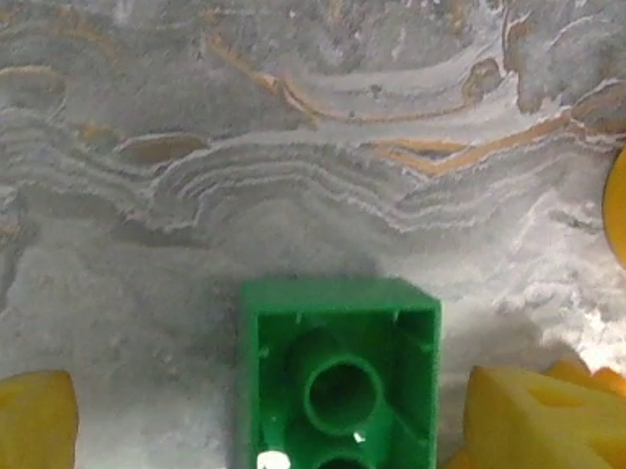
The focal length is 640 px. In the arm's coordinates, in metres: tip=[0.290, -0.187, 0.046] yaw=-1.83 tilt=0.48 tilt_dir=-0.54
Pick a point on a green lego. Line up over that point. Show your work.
Green lego: at (339, 354)
Spot straight below the gripper: (254, 370)
Offset right in the picture ≈ 0.014 m
Offset up in the picture ≈ 0.004 m
Picture right, in the arm's axes = (cos(yaw), sin(yaw)) = (cos(-1.83), sin(-1.83)) = (-0.256, -0.967)
Picture up, in the arm's axes = (-sin(yaw), cos(yaw)) = (0.967, -0.256)
Move = offset right * picture right + offset up * picture up = 0.014 * (-0.256, -0.967) + 0.004 * (0.967, -0.256) = (0.000, -0.015) m
Target = tip + move = (0.290, -0.187) + (0.000, -0.015) = (0.290, -0.202) m
Distance to move = sqrt(0.000^2 + (-0.015)^2) = 0.015 m
Lined up before moving (within 0.02 m)? 0.015 < 0.02, so yes
